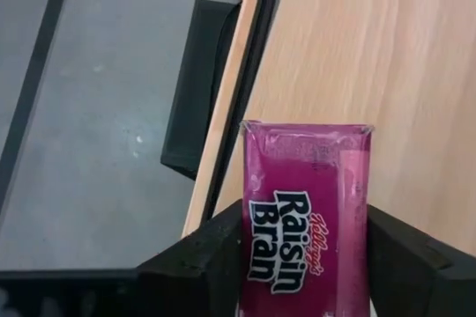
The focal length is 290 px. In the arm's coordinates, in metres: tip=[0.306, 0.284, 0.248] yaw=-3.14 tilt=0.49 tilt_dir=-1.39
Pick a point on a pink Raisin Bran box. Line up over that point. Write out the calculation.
Pink Raisin Bran box: at (308, 216)
Going straight down, the gripper lands at: (300, 210)
Error right in the image ≈ 0.002 m
Error up in the image ≈ 0.000 m
Image right, in the arm's axes = (cos(yaw), sin(yaw)) = (cos(-3.14), sin(-3.14)) = (-1.000, -0.002)
Image up, in the arm's axes = (-sin(yaw), cos(yaw)) = (0.002, -1.000)
Move = error right × image right + error up × image up = 0.002 × (-1.000, -0.002) + 0.000 × (0.002, -1.000) = (-0.002, 0.000) m
New position = tip + move = (0.306, 0.284) + (-0.002, 0.000) = (0.304, 0.284) m
Distance to move = √((-0.002)² + 0.000²) = 0.002 m
Already lined up (within 0.02 m)? 0.002 < 0.02, so yes
